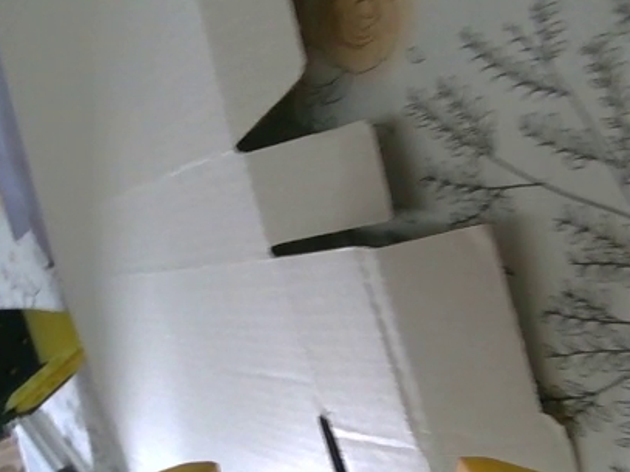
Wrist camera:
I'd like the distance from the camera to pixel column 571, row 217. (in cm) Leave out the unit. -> 11.4
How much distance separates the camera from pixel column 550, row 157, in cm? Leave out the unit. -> 11.5
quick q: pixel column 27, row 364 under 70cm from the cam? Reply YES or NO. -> YES
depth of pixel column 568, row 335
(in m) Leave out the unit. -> 0.120
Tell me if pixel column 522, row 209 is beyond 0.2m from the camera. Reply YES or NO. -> NO
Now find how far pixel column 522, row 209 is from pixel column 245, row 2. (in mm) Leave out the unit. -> 78
